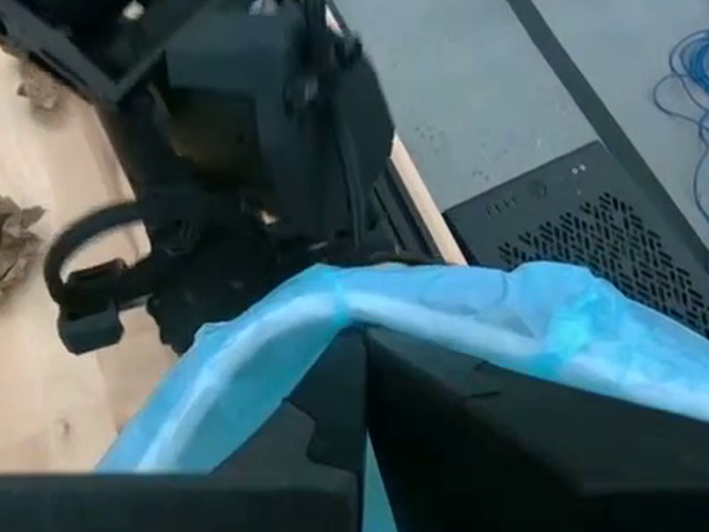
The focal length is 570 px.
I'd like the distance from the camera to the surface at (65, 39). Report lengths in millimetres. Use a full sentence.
The range from the camera to the surface at (65, 39) is 182 millimetres.

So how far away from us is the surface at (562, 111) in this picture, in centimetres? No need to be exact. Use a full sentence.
In this image, the depth of the surface at (562, 111) is roughly 151 centimetres.

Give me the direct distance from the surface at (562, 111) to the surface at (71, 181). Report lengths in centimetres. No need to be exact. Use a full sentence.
Going straight from the surface at (562, 111) to the surface at (71, 181) covers 137 centimetres.

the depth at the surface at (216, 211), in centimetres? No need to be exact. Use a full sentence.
The surface at (216, 211) sits 25 centimetres from the camera.

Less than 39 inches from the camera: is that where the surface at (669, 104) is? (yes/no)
No

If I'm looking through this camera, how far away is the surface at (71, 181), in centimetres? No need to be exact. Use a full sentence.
From the lens, the surface at (71, 181) is about 41 centimetres away.

